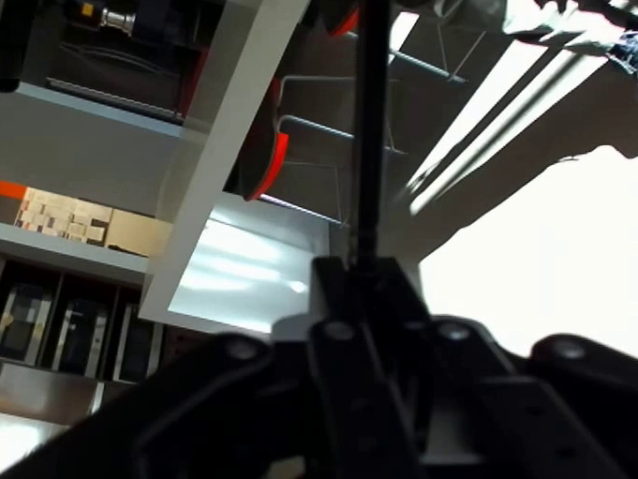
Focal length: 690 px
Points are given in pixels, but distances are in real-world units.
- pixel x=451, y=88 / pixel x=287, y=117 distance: 0.7 m.
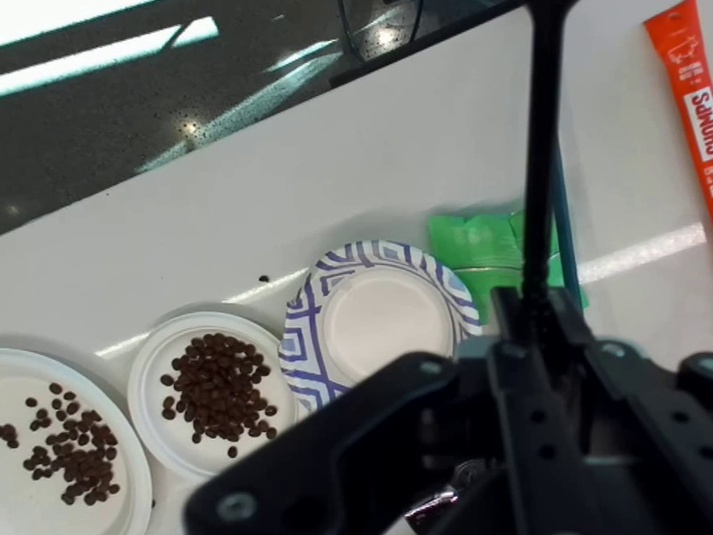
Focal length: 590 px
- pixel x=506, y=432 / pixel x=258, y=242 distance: 0.4 m.
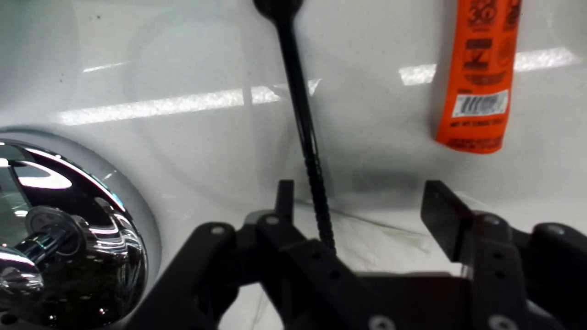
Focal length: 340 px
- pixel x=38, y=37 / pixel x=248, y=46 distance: 0.1 m.
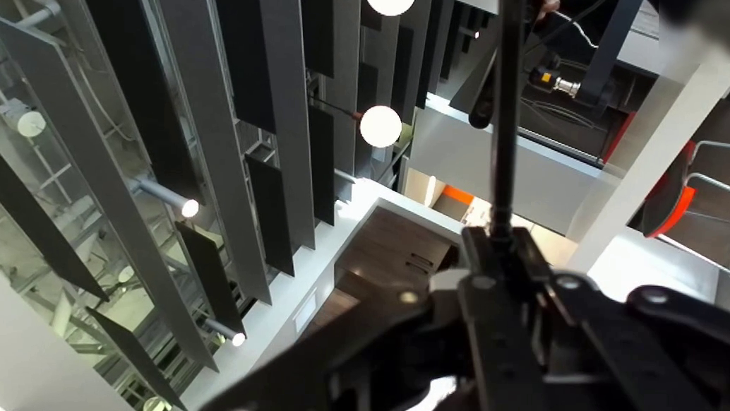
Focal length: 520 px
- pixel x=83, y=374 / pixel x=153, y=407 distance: 1.4 m.
